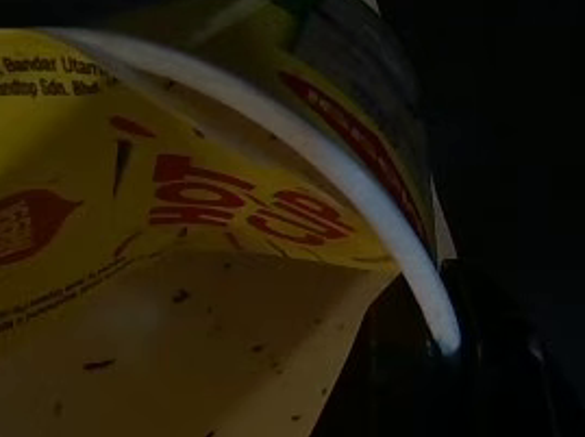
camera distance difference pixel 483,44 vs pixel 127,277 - 422 mm
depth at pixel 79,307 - 153 mm
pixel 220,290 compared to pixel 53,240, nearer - Pixel 53,240
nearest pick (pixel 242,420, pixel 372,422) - Pixel 372,422
